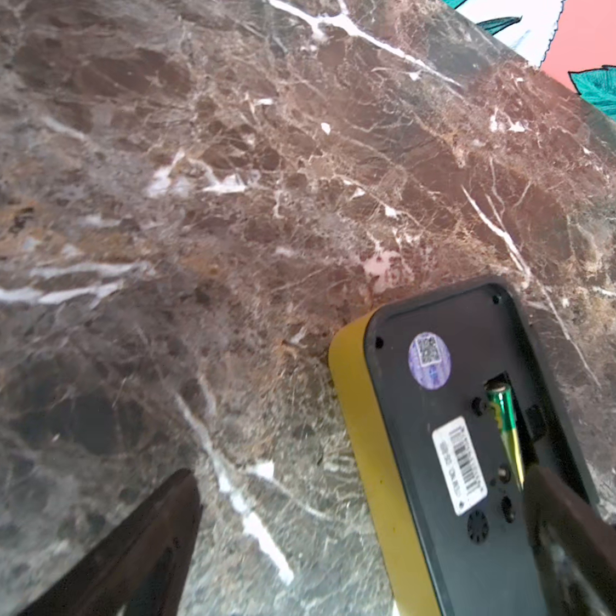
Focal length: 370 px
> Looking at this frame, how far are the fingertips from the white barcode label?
8.1 cm
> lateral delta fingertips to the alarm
2.4 cm right
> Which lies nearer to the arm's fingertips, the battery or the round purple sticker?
The round purple sticker
